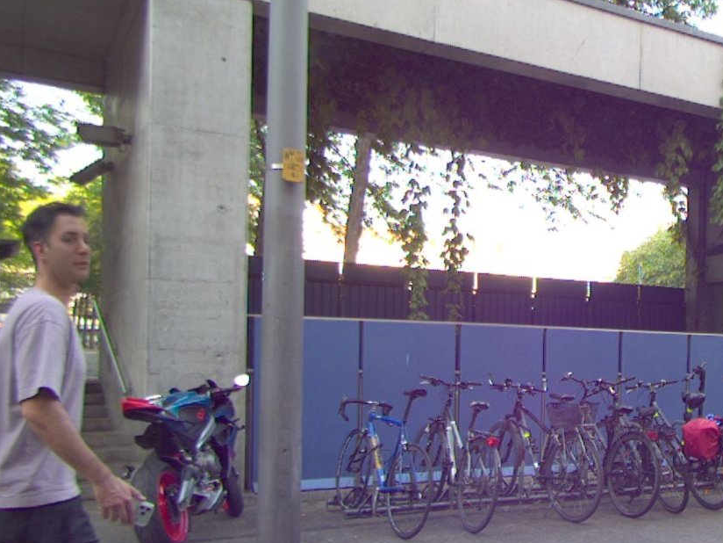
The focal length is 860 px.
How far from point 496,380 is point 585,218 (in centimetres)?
1346

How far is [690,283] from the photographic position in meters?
14.2

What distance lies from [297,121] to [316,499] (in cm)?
339

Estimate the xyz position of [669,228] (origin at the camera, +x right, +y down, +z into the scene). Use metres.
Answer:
(5.35, -0.78, 14.50)

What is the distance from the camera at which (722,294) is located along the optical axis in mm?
13809

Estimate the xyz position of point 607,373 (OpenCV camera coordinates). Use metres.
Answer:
(2.69, 1.06, 9.18)

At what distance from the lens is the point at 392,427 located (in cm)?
670

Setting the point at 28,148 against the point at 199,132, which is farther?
the point at 28,148

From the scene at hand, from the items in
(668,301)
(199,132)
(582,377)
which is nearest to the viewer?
(199,132)

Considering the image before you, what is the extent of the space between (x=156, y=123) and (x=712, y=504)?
18.3 ft

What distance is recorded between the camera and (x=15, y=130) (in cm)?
2534

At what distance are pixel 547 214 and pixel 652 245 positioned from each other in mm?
19565

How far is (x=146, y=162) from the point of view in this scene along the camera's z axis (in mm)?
7602

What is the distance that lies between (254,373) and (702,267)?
1043 cm

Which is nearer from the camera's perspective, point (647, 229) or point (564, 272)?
point (564, 272)

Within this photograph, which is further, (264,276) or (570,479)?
(570,479)

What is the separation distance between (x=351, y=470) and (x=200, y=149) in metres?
2.88

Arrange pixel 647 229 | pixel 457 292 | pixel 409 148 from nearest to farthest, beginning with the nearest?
pixel 409 148
pixel 457 292
pixel 647 229

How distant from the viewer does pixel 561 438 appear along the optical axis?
6880 mm

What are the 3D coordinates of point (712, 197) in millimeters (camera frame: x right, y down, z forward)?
(4178, -900, 9899)

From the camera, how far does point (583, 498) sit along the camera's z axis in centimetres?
672

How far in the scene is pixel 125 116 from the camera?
8.50 m

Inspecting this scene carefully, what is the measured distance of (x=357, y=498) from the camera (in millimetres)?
7609
